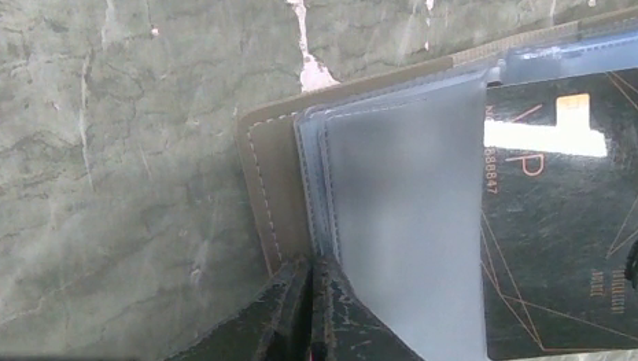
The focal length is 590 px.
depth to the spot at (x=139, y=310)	14.0 centimetres.
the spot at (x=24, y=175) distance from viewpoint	12.2 centimetres.
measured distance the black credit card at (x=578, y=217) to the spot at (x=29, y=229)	13.8 centimetres.
